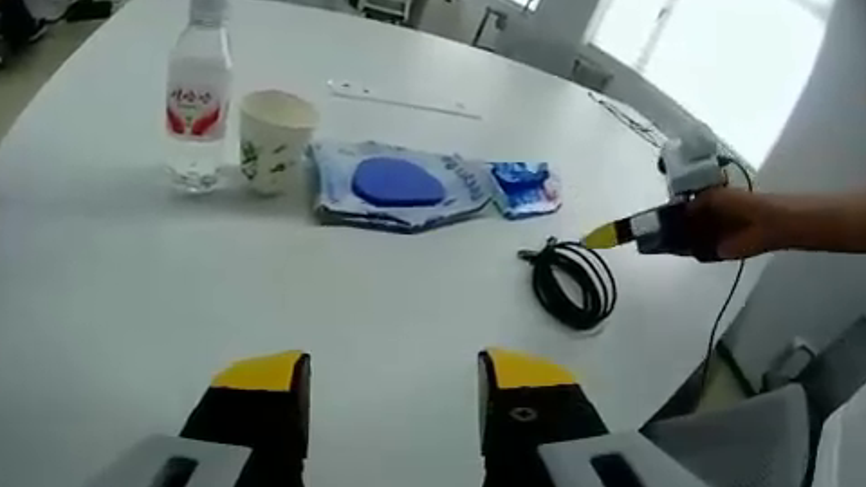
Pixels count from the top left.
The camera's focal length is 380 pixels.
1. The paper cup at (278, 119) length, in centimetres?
9.3
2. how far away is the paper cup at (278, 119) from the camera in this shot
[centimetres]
32.3
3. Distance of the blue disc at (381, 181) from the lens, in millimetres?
405
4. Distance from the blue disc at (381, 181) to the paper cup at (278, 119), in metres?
0.132
